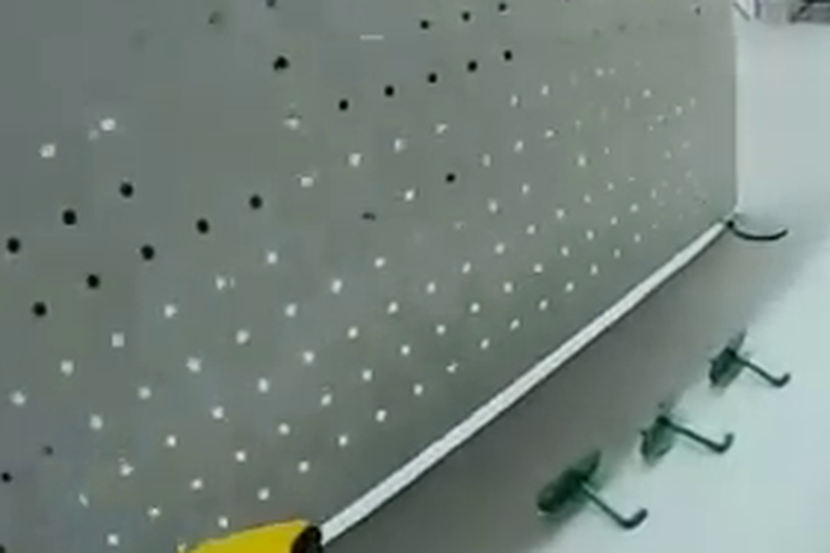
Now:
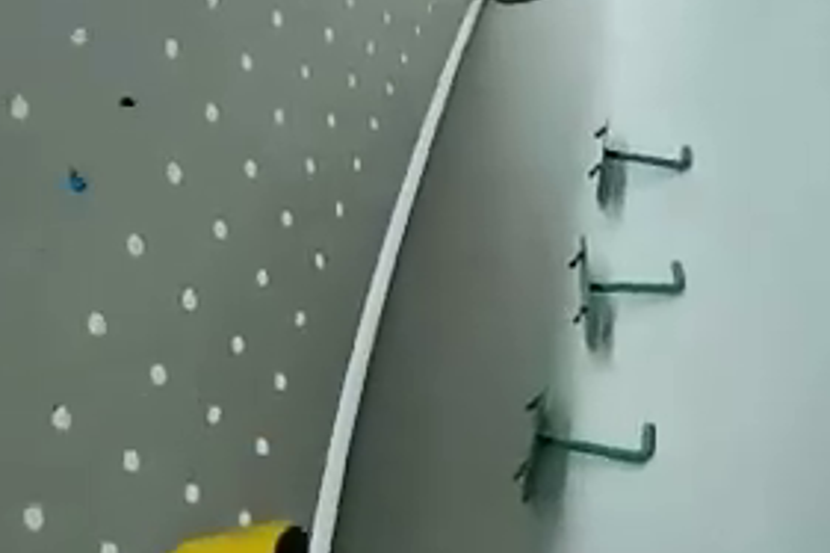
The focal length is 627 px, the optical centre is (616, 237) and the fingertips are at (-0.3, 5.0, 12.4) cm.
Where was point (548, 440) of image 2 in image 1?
[581, 487]
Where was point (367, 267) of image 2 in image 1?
[514, 372]
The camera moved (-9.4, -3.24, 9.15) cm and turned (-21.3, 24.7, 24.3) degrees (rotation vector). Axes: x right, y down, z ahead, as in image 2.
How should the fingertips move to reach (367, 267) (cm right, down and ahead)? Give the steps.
Same point in image 1: (514, 372)
Lens distortion: too large to triangulate
Depth ~ 26.0 cm
Right of the camera ~ -11.0 cm
Down from the camera ~ 1.3 cm
Offset = (right, down, depth) - fingertips = (-11.0, 1.3, 26.0) - (-0.3, 5.0, 12.4) = (-10.7, -3.7, 13.6) cm
Between the fingers? no
